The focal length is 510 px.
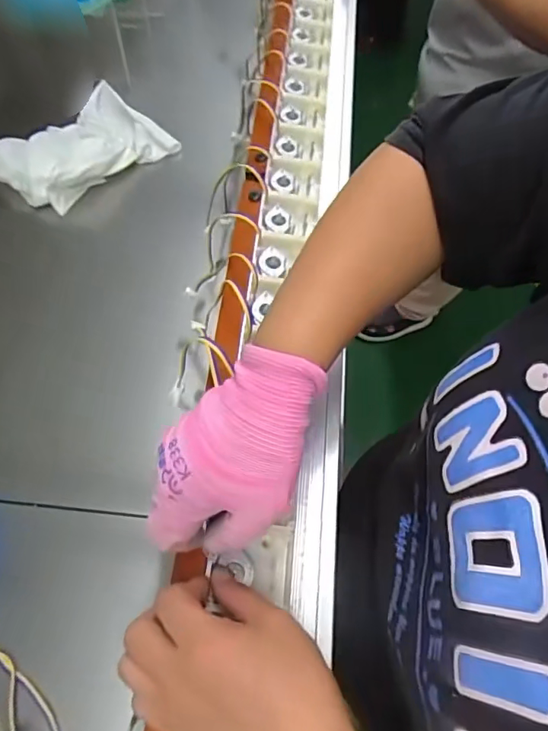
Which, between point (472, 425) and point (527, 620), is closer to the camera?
point (527, 620)

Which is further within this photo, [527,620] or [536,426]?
[536,426]

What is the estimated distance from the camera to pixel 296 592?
0.324m

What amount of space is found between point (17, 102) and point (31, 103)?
0.024 metres

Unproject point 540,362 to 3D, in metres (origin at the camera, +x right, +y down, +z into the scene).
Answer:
(0.113, -0.001, 0.221)

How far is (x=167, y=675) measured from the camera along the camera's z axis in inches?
10.00

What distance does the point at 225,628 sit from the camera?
10.08 inches

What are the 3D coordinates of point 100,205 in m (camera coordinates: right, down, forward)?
(-0.248, -0.227, 0.721)

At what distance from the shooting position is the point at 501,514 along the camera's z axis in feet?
0.701

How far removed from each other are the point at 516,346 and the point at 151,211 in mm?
813

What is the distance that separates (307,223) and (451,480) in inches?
11.52

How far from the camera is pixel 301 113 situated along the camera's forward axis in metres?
0.537

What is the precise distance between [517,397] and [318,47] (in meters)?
0.544

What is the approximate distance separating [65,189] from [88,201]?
1.89 inches

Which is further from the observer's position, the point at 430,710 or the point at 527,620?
the point at 430,710

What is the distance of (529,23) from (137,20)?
2.020 ft

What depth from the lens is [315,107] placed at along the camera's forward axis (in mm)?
547

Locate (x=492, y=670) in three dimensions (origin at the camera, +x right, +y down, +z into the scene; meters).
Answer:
(0.082, 0.115, 0.196)

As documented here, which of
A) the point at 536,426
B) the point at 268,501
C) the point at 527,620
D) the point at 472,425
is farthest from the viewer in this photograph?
the point at 268,501

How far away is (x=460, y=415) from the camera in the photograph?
9.78 inches

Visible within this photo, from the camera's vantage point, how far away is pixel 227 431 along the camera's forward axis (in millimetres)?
267

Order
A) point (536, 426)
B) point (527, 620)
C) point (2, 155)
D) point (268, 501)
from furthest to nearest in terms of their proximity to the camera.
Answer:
point (2, 155)
point (268, 501)
point (536, 426)
point (527, 620)

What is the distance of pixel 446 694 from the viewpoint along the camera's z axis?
0.213 metres
